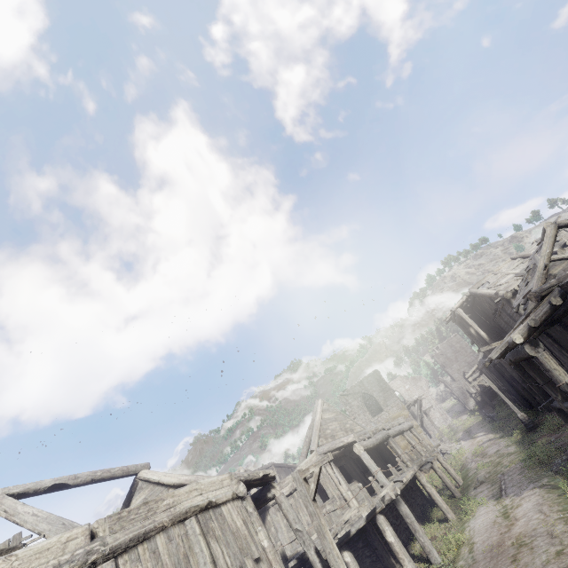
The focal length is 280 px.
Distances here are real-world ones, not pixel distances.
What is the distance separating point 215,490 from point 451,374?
5430 cm

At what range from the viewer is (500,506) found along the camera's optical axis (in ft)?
40.4

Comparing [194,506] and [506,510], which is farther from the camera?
[506,510]

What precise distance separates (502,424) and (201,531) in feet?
109

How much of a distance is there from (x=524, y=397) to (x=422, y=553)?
24787 millimetres

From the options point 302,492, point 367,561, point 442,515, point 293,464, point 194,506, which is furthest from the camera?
point 293,464

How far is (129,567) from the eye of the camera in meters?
6.34

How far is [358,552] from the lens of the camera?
43.3 feet

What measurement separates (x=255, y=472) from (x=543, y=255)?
57.2 feet

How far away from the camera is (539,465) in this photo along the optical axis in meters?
14.5

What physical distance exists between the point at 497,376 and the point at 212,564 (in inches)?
1389

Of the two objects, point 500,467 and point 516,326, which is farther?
point 500,467

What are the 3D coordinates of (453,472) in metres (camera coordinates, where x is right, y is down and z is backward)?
(12.42, 13.85, -20.86)

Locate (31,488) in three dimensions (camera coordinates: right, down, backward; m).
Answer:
(-8.63, 6.99, -9.71)

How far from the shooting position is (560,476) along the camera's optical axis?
11914 mm

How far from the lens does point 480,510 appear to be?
43.3 feet

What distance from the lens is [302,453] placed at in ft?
62.4

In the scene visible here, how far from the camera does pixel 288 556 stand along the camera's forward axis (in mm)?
13500

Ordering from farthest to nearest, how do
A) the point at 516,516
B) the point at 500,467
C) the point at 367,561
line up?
1. the point at 500,467
2. the point at 367,561
3. the point at 516,516

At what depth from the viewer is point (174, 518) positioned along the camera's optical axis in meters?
7.68

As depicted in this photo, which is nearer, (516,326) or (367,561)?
(516,326)

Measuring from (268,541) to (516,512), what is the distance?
9.58 m

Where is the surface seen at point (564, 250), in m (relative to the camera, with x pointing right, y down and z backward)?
(20.24, -2.41, -20.53)
